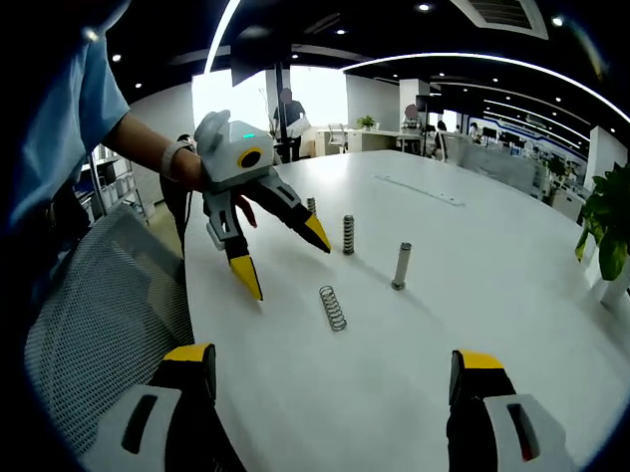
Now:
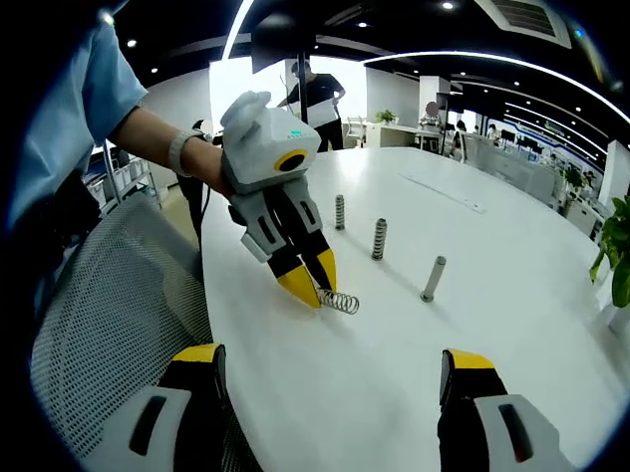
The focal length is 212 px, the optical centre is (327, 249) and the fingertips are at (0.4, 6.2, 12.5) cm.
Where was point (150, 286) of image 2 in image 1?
[137, 291]
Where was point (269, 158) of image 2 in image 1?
[230, 157]
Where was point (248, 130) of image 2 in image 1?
[213, 140]
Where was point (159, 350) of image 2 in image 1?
[147, 351]
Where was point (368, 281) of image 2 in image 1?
[341, 275]
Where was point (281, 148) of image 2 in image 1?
[238, 148]
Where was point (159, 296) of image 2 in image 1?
[146, 301]
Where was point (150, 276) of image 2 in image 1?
[137, 282]
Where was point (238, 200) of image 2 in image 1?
[209, 196]
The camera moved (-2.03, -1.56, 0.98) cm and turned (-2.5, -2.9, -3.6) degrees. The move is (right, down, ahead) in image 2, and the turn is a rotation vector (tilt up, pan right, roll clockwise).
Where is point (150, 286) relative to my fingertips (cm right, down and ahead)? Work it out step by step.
Same point in image 1: (137, 291)
Lens distortion: noticeable, but triangulation still works here
Without the rotation = (137, 291) rotated by (2.5, 2.9, 3.6) degrees = (155, 269)
Parallax in y = 269 - 286 = -17 px
Pixels from centre = 269 - 249 = 20 px
Depth = (focal length × move down - pixels from centre × move ahead) / parallax = (212 × (-1.56) - 20 × 0.98) / (-17) = (-330.72 - 19.6) / (-17) = -350.32 / (-17) = 20.6 cm
Right of the camera ≈ -23.7 cm
Down from the camera ≈ 4.9 cm
Offset = (right, down, depth) - fingertips = (-23.7, 4.9, 20.6) - (0.4, 6.2, 12.5) = (-24.1, -1.3, 8.1) cm
Would closing now pinch that exact spot? no
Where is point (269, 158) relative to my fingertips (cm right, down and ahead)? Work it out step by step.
Same point in image 1: (230, 157)
Lens distortion: too large to triangulate
Estimated depth ≈ 13.8 cm
Right of the camera ≈ -4.2 cm
Down from the camera ≈ -6.5 cm
Offset = (right, down, depth) - fingertips = (-4.2, -6.5, 13.8) - (0.4, 6.2, 12.5) = (-4.6, -12.7, 1.3) cm
Would closing now pinch that exact spot? no
